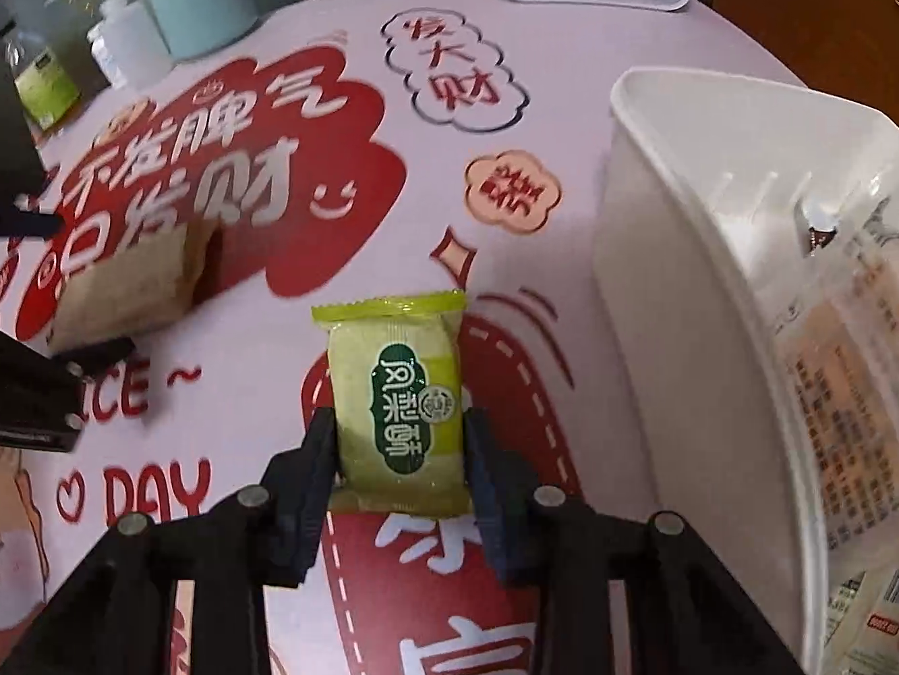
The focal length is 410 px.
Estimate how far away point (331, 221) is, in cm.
20.5
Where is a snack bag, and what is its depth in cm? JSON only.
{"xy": [392, 349], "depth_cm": 12.0}
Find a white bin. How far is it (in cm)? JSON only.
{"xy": [714, 160], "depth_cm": 13.0}
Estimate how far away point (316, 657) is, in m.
0.111
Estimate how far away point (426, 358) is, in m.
0.119
